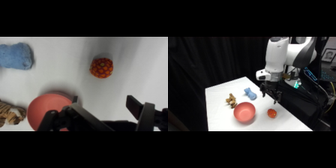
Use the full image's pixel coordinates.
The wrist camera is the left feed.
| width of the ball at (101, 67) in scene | 0.06 m |
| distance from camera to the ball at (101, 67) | 0.25 m |
